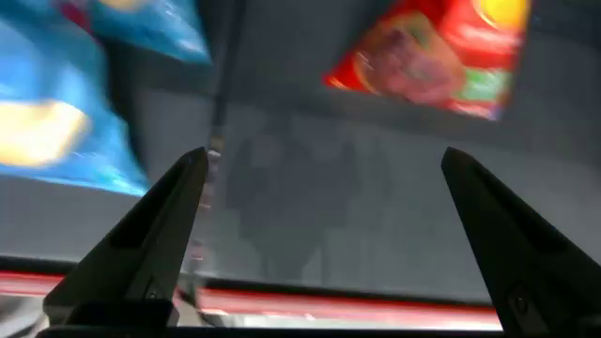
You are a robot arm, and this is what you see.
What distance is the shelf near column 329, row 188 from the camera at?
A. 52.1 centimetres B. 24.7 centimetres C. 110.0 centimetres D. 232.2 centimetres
B
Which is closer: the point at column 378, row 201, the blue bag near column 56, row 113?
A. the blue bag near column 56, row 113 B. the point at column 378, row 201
A
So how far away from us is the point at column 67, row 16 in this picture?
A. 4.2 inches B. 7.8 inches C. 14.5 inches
B
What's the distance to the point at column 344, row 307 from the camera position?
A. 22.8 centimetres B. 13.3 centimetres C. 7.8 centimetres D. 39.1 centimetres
A
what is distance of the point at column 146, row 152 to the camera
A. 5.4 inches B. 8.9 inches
B
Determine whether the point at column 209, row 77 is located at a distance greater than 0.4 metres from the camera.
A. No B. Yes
A
